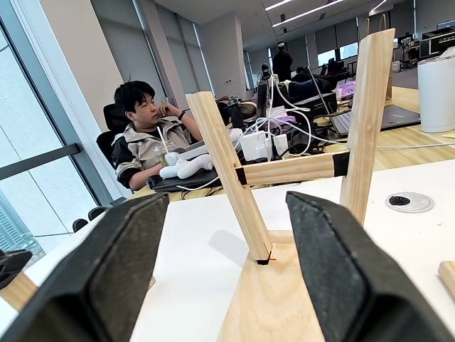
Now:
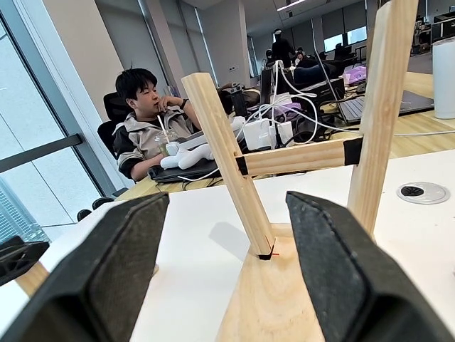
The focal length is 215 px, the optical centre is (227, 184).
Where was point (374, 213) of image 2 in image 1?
[361, 220]
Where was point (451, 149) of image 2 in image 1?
[436, 161]
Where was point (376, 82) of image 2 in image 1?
[360, 103]
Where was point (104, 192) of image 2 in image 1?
[100, 202]
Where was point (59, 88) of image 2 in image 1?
[59, 99]
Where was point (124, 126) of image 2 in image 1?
[123, 137]
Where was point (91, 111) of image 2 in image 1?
[90, 122]
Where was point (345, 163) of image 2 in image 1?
[335, 174]
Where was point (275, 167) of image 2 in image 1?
[271, 178]
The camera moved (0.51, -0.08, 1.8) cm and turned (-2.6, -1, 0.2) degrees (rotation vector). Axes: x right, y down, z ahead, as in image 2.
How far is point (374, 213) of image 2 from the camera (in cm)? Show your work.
In image 1: (361, 220)
Lens distortion: small
With the camera's turn undone = (361, 220) rotated by (2.6, 1, -0.2) degrees = (365, 210)
Parallax in x = 365 - 374 = -9 px, too small to triangulate
Estimated depth ≈ 18.7 cm
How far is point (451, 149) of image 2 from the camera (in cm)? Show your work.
In image 1: (436, 161)
Lens distortion: small
With the camera's turn undone = (436, 161) rotated by (2.6, 1, -0.2) degrees = (445, 150)
Parallax in x = 445 - 451 = -6 px, too small to triangulate
Estimated depth ≈ 38.8 cm
